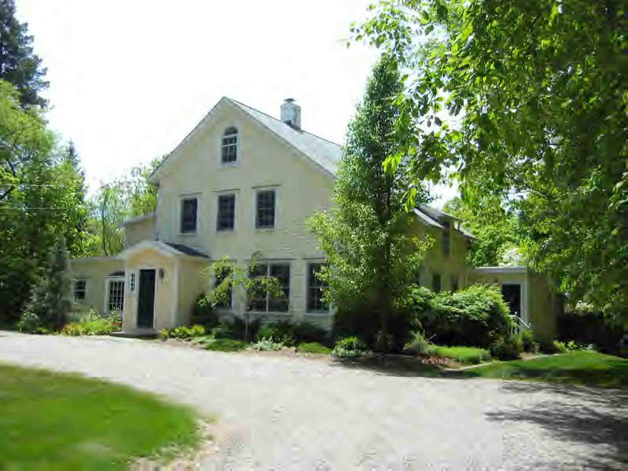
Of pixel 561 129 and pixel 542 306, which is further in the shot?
pixel 542 306

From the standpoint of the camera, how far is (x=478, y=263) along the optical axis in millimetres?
39906

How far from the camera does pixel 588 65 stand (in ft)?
22.5

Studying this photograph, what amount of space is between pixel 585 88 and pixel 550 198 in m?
7.26

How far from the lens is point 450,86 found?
743cm

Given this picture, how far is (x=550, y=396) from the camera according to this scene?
1218 cm

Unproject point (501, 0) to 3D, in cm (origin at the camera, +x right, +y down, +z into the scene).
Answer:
(204, -256, 651)

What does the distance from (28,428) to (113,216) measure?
4738cm

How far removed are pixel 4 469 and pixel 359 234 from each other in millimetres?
13405

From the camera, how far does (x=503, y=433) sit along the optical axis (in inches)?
318

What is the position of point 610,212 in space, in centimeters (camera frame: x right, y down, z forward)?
(349, -27, 704)

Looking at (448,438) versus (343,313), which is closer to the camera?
(448,438)

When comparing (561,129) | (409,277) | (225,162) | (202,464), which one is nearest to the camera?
(202,464)

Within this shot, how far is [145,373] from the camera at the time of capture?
13102mm

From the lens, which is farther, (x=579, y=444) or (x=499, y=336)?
(x=499, y=336)

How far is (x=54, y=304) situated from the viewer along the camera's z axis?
24.5 meters

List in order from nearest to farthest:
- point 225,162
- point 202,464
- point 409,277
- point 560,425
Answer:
point 202,464
point 560,425
point 409,277
point 225,162

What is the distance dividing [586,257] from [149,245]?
749 inches

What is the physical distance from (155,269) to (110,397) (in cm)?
1551

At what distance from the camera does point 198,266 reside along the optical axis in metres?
24.6

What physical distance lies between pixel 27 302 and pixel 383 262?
18.4 metres

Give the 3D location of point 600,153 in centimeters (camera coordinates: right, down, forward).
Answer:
(300, -86, 626)

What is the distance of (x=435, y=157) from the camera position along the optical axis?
6.92 meters
